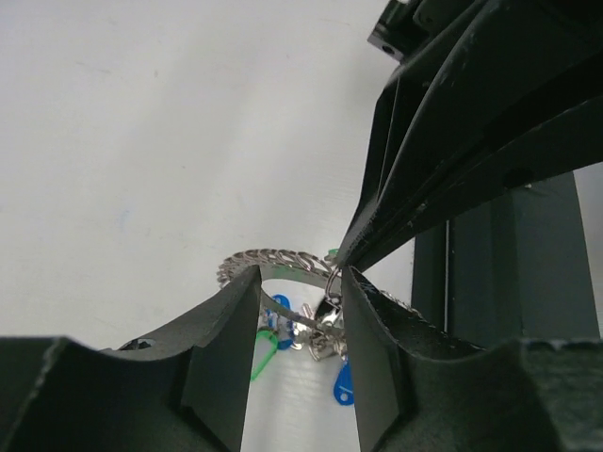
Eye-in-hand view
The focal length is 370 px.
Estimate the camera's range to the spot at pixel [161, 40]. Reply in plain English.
Measured from the camera, the spot at pixel [161, 40] is 50.8 cm away.
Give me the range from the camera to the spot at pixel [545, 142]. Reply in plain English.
In this image, the depth of the spot at pixel [545, 142] is roughly 9.6 cm.
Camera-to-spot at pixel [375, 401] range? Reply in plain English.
Relative to the camera, the spot at pixel [375, 401] sits at a depth of 8.5 cm.
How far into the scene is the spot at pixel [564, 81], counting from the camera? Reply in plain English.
The spot at pixel [564, 81] is at a depth of 8.3 cm.
